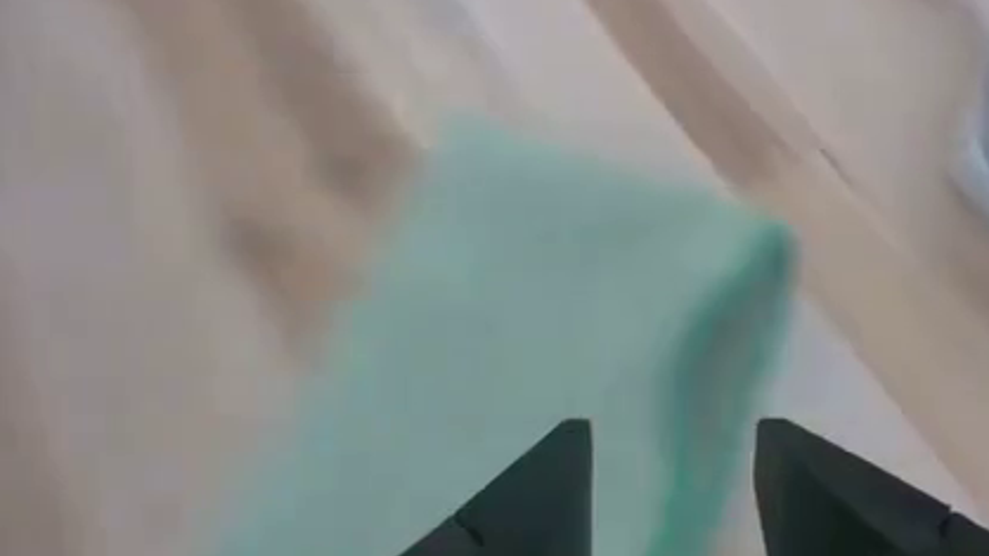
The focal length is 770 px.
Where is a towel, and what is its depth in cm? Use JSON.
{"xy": [526, 334], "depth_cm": 27.9}
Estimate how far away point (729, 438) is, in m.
0.263
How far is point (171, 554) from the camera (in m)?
0.260
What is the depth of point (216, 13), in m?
0.335
